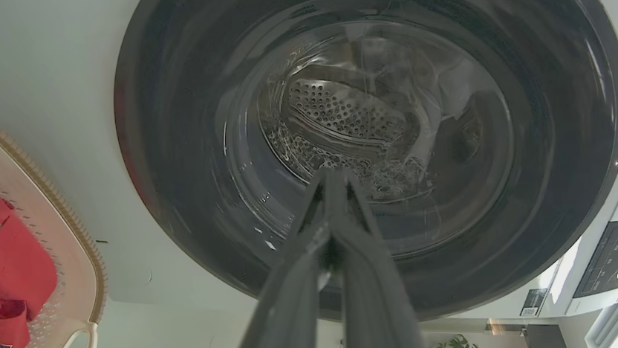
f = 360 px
Find the depth of point (174, 169). In inches, please.

It's 15.5 inches away.

Please determine whether point (583, 79) is closer to the camera than the basket. Return a boolean.

true

Is the camera closer to point (409, 145) than to point (269, 24)? Return a boolean.

false

